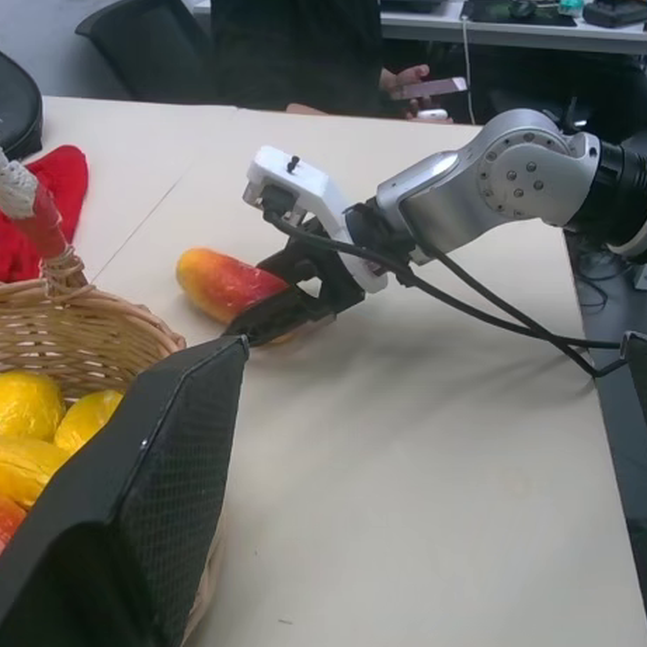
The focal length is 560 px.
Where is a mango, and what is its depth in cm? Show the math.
Location: (222, 285)
Edges: (215, 317), (238, 262)
Apparent size = sqrt((238 - 215)**2 + (317 - 262)**2) = 60 px
Actual size ~ 4.4 cm
Depth = focal length * actual size / apparent size = 560 * 4.4 / 60 = 41.1 cm
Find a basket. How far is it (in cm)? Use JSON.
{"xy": [51, 324], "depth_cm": 30.2}
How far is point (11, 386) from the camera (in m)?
0.293
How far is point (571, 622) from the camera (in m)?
0.260
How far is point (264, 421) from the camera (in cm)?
34.2
